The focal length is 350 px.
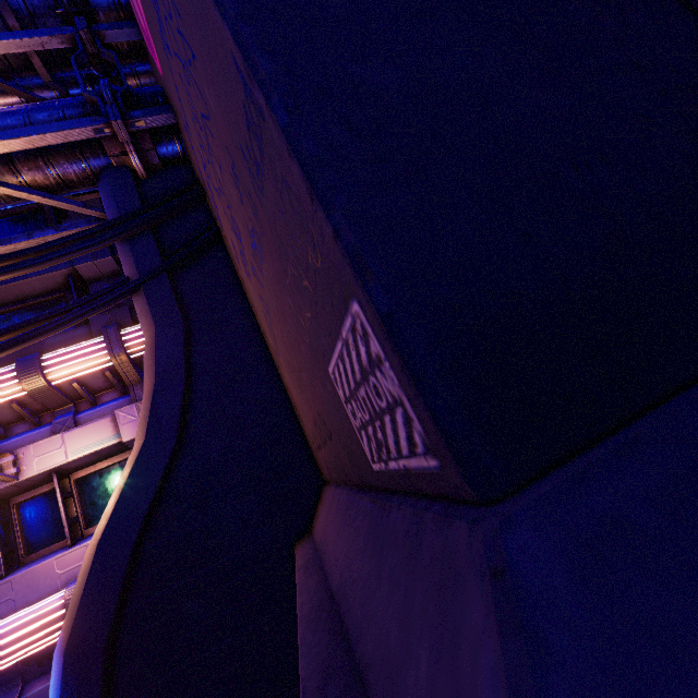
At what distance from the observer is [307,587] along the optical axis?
107 inches

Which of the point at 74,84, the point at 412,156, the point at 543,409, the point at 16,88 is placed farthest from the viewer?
the point at 74,84

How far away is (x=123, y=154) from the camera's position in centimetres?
606

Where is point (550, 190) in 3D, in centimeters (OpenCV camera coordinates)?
(75, -59, 130)

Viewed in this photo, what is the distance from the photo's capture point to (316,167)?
3.83 ft

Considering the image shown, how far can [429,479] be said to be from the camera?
45.6 inches

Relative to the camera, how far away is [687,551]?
717 mm

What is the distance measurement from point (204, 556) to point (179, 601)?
1.77ft

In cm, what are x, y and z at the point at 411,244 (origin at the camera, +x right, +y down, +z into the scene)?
(20, -33, 112)

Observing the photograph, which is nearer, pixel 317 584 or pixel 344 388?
pixel 344 388

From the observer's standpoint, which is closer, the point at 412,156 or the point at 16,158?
the point at 412,156

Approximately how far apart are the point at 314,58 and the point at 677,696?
1974 millimetres

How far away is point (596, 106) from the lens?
1.53 meters

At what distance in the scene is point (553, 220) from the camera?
125cm

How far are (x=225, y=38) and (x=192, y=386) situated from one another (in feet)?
15.3

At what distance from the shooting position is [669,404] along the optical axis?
106 centimetres

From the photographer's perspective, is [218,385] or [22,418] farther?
[22,418]

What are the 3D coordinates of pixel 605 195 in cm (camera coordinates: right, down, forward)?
(98, -59, 134)

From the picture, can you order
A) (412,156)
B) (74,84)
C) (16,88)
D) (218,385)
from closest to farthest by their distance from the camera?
(412,156)
(218,385)
(16,88)
(74,84)

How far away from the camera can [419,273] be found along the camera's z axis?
3.56 feet

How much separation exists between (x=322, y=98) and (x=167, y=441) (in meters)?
4.75

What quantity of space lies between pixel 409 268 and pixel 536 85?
1169mm

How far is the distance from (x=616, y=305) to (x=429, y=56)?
49.6 inches
